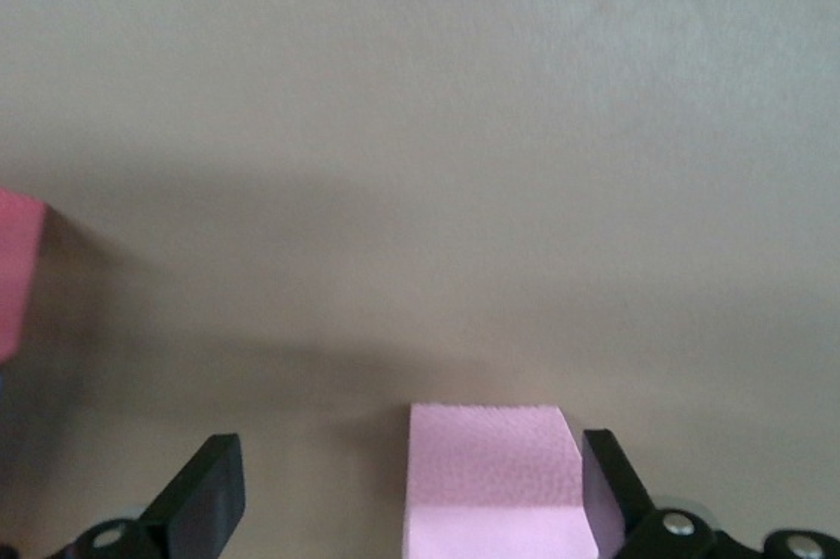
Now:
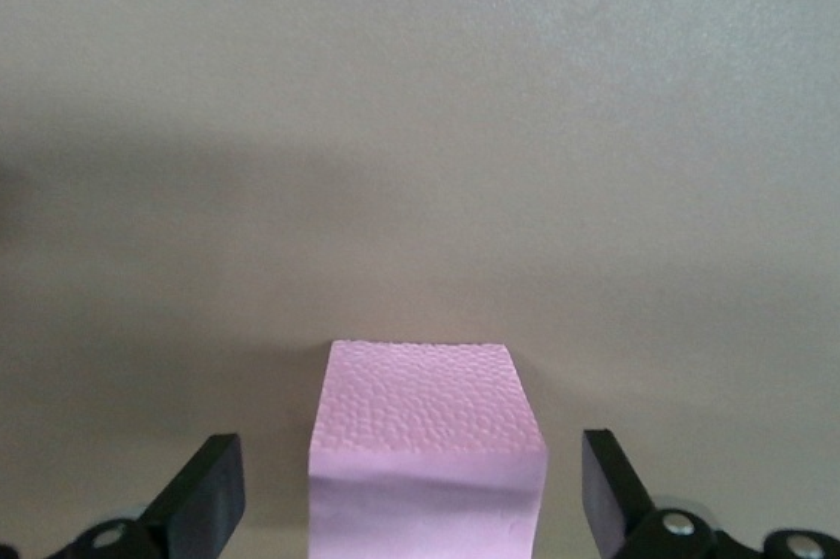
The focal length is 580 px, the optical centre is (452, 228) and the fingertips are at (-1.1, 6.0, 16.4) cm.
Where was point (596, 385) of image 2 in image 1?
[635, 432]
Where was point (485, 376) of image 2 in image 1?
[544, 436]
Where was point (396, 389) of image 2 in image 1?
[469, 449]
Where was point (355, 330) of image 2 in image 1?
[428, 394]
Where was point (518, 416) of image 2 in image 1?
[576, 472]
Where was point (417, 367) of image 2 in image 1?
[485, 428]
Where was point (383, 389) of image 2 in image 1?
[459, 449]
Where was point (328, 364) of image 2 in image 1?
[411, 428]
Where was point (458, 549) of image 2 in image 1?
out of view
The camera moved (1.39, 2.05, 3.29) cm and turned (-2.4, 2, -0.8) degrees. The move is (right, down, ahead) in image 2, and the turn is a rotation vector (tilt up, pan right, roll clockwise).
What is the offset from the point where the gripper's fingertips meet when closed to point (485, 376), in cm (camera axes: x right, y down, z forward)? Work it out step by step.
In image 1: (544, 436)
Lens distortion: small
Corrected for the turn = (544, 436) rotated by (2.4, -2, 0.8) degrees = (520, 409)
Disparity in x = 520 - 485 = 35 px
Pixels from centre = 520 - 452 = 68 px
Depth = (focal length * move right - pixels from centre * move ahead) / disparity = (580 * 1.39 - 68 * 3.29) / 35 = (806.2 - 223.72) / 35 = 582.48 / 35 = 16.6 cm
Right of the camera = (x - centre x) * depth / focal length = (485 - 452) * 16.6 / 580 = 0.9 cm
Down from the camera = (y - centre y) * depth / focal length = (376 - 228) * 16.6 / 580 = 4.2 cm
From the fingertips = (right, down, depth) - fingertips = (0.9, 4.2, 16.6) - (-1.1, 6.0, 16.4) = (2.0, -1.8, 0.2) cm
Between the fingers? maybe
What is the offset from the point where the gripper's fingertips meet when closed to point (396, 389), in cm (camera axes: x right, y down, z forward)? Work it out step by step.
In image 1: (469, 449)
Lens distortion: small
Corrected for the turn = (469, 449) rotated by (2.4, -2, 0.8) degrees = (446, 422)
Disparity in x = 446 - 396 = 50 px
Pixels from centre = 446 - 452 = -6 px
Depth = (focal length * move right - pixels from centre * move ahead) / disparity = (580 * 1.39 - (-6) * 3.29) / 50 = (806.2 - (-19.74)) / 50 = 825.94 / 50 = 16.5 cm
Right of the camera = (x - centre x) * depth / focal length = (396 - 452) * 16.5 / 580 = -1.6 cm
Down from the camera = (y - centre y) * depth / focal length = (389 - 228) * 16.5 / 580 = 4.6 cm
From the fingertips = (right, down, depth) - fingertips = (-1.6, 4.6, 16.5) - (-1.1, 6.0, 16.4) = (-0.5, -1.4, 0.1) cm
Between the fingers? maybe
